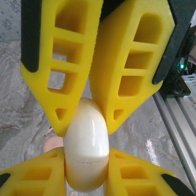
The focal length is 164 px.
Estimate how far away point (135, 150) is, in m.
0.319
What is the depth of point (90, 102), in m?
0.080
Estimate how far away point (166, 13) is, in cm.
5.9
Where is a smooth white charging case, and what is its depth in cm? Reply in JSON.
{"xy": [87, 142], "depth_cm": 6.7}
